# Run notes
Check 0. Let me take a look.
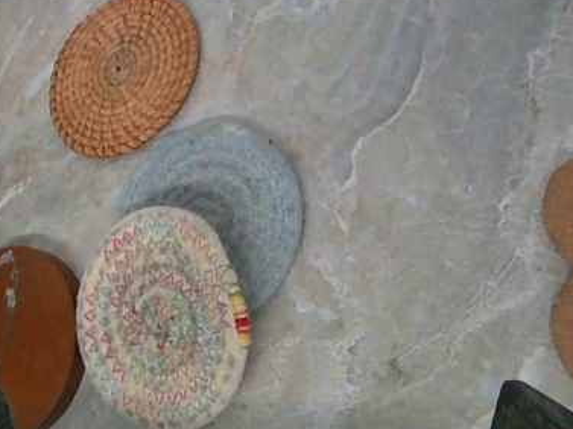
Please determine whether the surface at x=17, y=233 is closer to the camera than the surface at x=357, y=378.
no
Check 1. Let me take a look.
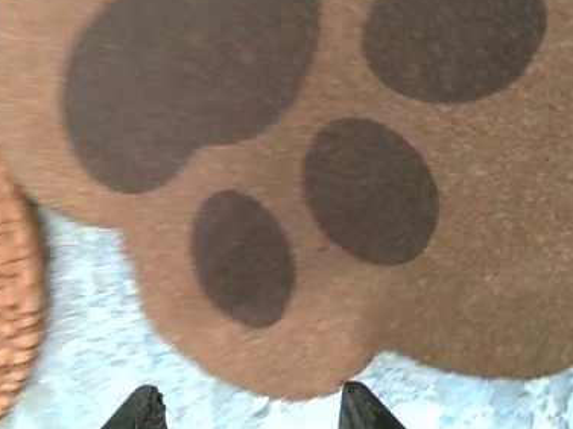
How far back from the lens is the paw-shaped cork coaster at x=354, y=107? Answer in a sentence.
The camera is separated from the paw-shaped cork coaster at x=354, y=107 by 9 cm.
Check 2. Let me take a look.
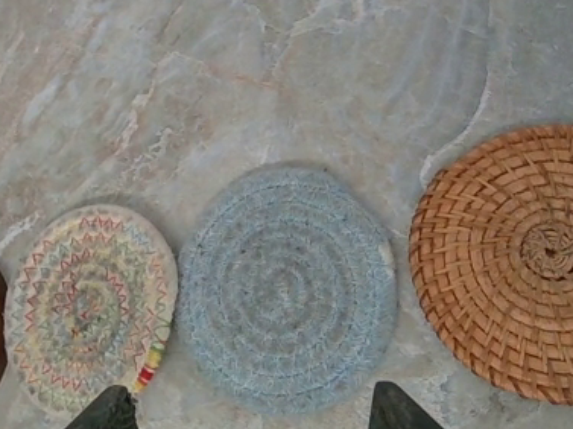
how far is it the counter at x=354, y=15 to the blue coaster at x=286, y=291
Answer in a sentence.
The distance separating the counter at x=354, y=15 and the blue coaster at x=286, y=291 is roughly 14 cm.
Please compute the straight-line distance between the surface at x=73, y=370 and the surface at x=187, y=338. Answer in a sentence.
Measured in 3D, the distance from the surface at x=73, y=370 to the surface at x=187, y=338 is 6 cm.
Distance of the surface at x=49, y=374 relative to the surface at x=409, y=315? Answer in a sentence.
A straight line from the surface at x=409, y=315 to the surface at x=49, y=374 would be 18 cm long.
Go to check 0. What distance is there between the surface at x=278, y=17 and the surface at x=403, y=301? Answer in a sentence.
The estimated distance from the surface at x=403, y=301 to the surface at x=278, y=17 is 16 cm.
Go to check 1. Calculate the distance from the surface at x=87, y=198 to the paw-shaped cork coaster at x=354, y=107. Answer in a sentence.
The distance of the surface at x=87, y=198 from the paw-shaped cork coaster at x=354, y=107 is about 5 cm.
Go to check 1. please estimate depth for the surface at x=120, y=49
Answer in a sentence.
The range from the camera to the surface at x=120, y=49 is 10 cm.
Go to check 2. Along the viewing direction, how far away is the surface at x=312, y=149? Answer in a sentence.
The surface at x=312, y=149 lies at roughly 28 cm from the camera.
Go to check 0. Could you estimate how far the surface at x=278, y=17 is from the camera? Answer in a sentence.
The range from the camera to the surface at x=278, y=17 is 31 cm.
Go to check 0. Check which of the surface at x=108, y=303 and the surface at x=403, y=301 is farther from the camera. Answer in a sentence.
Between the surface at x=108, y=303 and the surface at x=403, y=301, the greater distance from the camera belongs to the surface at x=108, y=303.
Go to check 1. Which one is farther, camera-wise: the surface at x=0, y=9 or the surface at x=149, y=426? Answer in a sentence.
Between the surface at x=0, y=9 and the surface at x=149, y=426, the object deeper in the scene is the surface at x=0, y=9.
